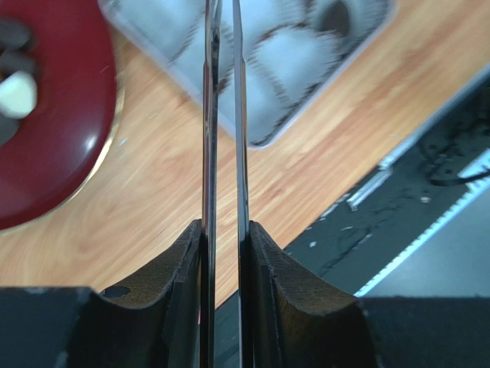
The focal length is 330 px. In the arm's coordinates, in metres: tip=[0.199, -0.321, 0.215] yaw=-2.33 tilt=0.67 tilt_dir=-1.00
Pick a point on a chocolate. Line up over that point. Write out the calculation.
Chocolate: pixel (16, 93)
Where the gripper would land: (191, 161)
Gap right in the picture: about -0.149 m
Gap up in the picture: about 0.065 m
Picture right, in the arm's axes = (cos(yaw), sin(yaw)) = (cos(-2.33), sin(-2.33)) = (-0.688, -0.725)
Picture up, in the arm's axes = (-sin(yaw), cos(yaw)) = (0.725, -0.688)
Move = gap right * picture right + gap up * picture up = -0.149 * (-0.688, -0.725) + 0.065 * (0.725, -0.688) = (0.150, 0.063) m
Goal = tip + move = (0.199, -0.321) + (0.150, 0.063) = (0.349, -0.258) m
Length of the move = sqrt(0.150^2 + 0.063^2) = 0.163 m
Lined up already (within 0.02 m)? 0.163 >= 0.02, so no
